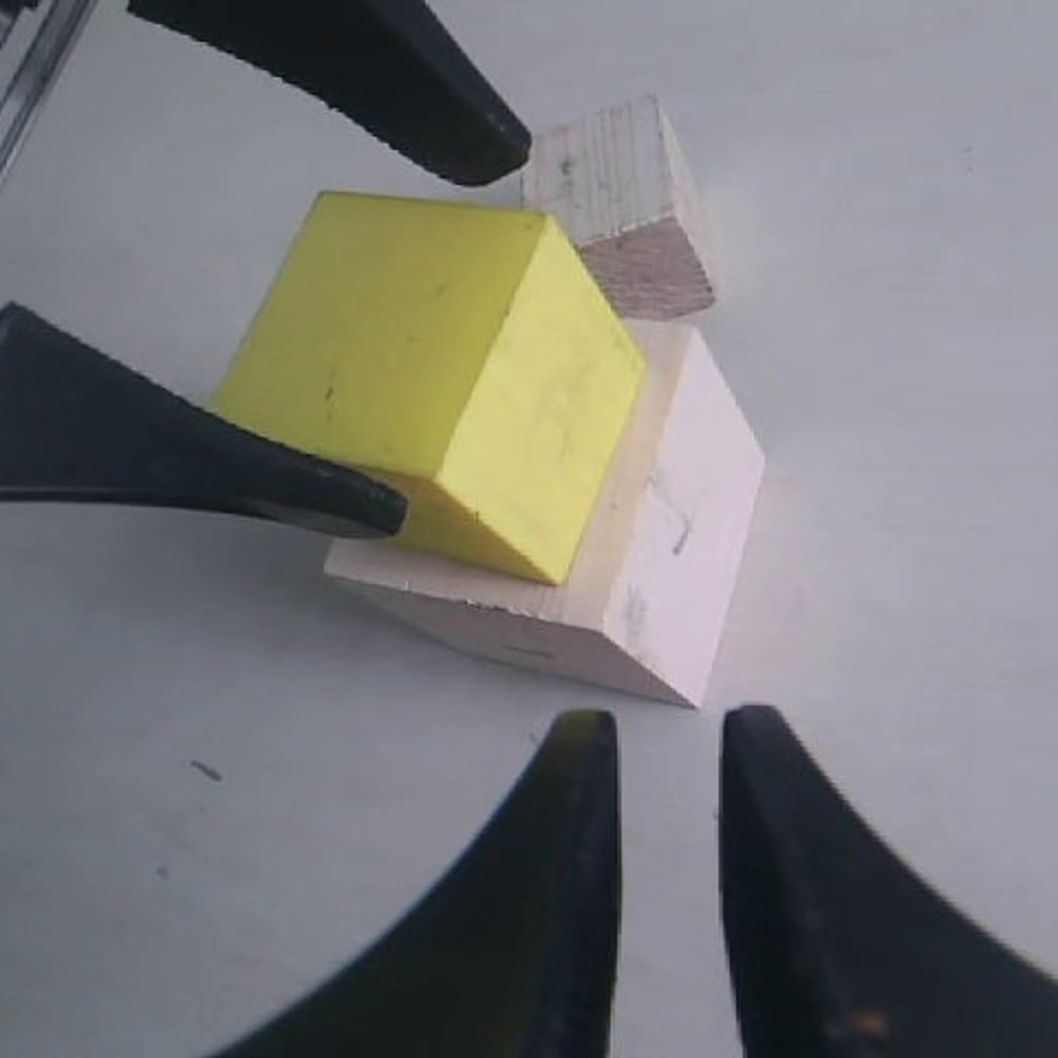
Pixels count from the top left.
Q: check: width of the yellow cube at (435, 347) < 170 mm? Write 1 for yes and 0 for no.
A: 1
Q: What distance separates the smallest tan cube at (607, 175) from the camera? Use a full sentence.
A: From the viewpoint of this photo, the smallest tan cube at (607, 175) is 338 mm away.
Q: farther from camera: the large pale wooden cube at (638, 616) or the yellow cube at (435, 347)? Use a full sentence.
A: Comparing how far the large pale wooden cube at (638, 616) and the yellow cube at (435, 347) are from the camera, the farther is the large pale wooden cube.
